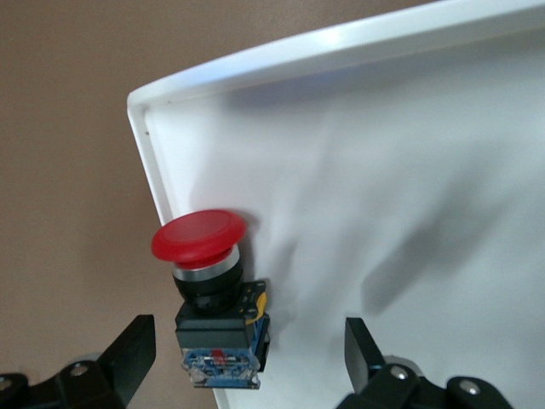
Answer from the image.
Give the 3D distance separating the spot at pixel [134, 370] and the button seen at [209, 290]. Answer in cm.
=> I get 4.2 cm.
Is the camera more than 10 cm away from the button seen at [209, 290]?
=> Yep.
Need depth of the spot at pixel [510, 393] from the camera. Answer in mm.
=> That's 162 mm.
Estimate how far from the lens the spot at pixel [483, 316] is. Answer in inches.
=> Maybe 6.0 in.
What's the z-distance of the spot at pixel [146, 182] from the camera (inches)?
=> Around 12.2 in.
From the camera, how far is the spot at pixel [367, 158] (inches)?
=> About 5.3 in.
